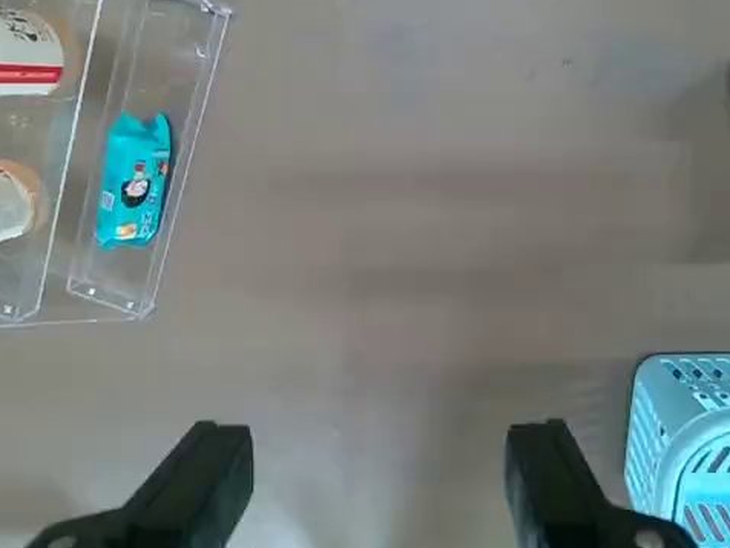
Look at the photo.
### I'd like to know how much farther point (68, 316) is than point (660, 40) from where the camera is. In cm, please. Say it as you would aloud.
fifteen centimetres

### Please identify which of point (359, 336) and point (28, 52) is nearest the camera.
point (28, 52)

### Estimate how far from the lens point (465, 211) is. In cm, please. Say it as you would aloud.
fifty-seven centimetres

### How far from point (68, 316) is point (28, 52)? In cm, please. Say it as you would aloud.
thirty-one centimetres

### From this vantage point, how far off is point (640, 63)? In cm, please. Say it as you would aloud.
fifty-one centimetres

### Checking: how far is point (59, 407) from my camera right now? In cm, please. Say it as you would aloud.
sixty-nine centimetres

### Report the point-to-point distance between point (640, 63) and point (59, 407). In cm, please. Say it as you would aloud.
seventy centimetres

